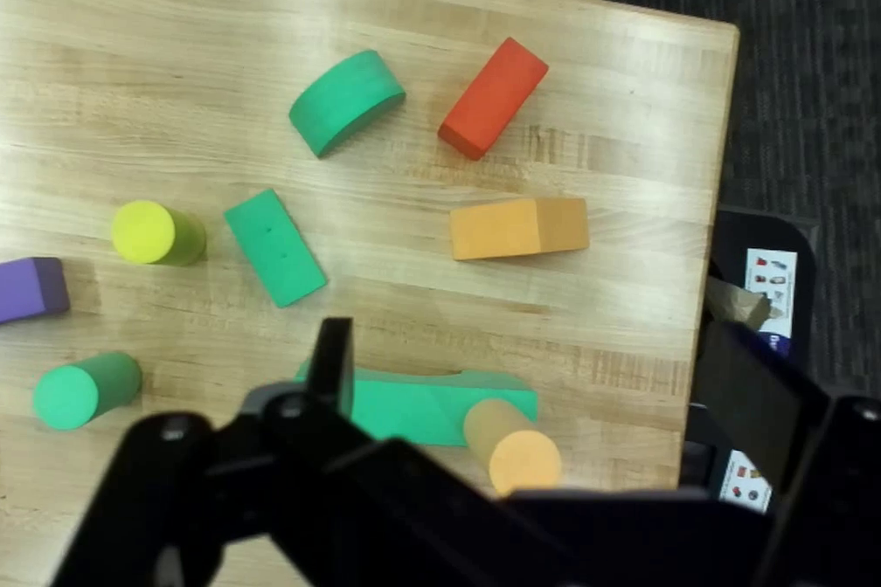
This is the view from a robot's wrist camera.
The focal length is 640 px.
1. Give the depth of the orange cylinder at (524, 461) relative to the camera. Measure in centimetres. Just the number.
32.0
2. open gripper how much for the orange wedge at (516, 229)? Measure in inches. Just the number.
1.5
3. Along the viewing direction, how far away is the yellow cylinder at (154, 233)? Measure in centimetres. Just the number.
38.5
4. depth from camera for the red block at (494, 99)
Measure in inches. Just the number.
17.0
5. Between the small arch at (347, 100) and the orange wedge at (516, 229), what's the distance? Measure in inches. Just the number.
5.6
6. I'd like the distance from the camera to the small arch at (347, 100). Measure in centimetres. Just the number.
42.3
